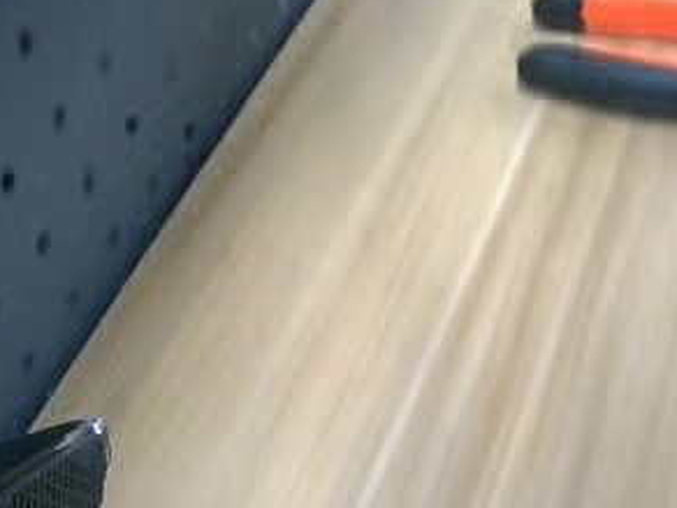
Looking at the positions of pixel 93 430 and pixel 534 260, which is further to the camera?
pixel 534 260

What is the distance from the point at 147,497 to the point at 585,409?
0.375 feet

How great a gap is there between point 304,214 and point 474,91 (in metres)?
0.074

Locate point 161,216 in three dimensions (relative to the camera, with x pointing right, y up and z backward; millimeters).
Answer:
(-55, 11, -289)

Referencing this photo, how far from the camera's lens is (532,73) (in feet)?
0.986

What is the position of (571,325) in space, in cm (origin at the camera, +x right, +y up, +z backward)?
(6.3, -2.0, -24.8)

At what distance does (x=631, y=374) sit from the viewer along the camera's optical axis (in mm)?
236

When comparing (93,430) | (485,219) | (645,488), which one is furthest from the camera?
(485,219)

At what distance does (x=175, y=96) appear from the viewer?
0.280 meters

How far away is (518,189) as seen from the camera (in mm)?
281

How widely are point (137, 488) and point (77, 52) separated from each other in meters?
0.110

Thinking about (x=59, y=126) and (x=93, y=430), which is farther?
(x=59, y=126)

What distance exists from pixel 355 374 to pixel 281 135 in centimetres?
9.8

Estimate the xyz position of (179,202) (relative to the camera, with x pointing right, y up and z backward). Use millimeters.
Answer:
(-51, 16, -297)

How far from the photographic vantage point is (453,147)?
0.296 metres

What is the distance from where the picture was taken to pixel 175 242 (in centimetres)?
28.6

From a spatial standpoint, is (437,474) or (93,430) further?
(437,474)

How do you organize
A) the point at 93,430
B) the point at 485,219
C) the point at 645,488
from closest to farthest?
the point at 93,430 → the point at 645,488 → the point at 485,219

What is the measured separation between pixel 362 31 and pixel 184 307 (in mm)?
130

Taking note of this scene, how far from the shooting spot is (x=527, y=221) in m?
0.272

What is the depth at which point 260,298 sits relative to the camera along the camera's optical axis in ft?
0.877

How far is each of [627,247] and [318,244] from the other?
89 mm

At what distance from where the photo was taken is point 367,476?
0.745ft
